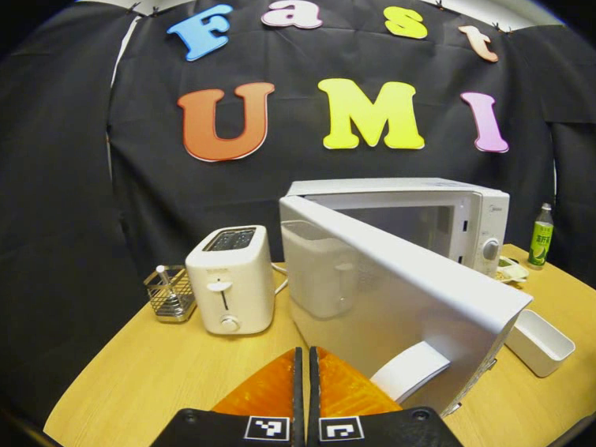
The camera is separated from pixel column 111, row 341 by 12.7 in.
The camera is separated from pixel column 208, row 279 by 13.6 in.
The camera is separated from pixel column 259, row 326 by 15.0 in.
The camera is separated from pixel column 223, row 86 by 26.6 in.
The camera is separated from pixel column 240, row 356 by 12.8 in.
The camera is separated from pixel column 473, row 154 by 28.8 in.
